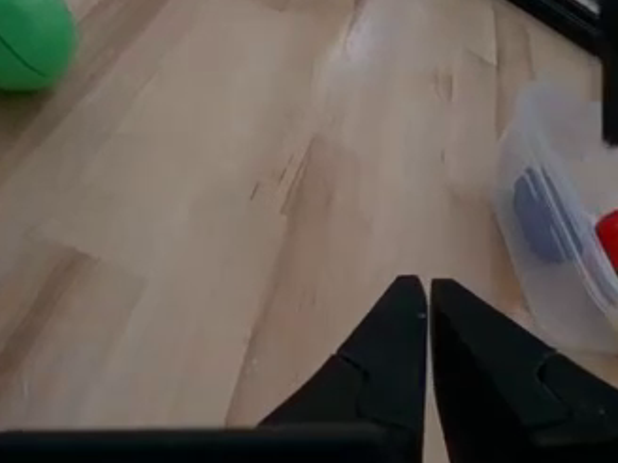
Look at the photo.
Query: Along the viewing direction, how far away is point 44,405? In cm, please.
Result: About 21.1cm.
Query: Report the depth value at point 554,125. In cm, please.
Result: About 39.2cm.
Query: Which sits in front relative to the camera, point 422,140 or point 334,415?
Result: Point 334,415.
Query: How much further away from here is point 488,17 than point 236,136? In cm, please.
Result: About 26.6cm.
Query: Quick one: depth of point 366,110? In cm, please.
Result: About 39.7cm.
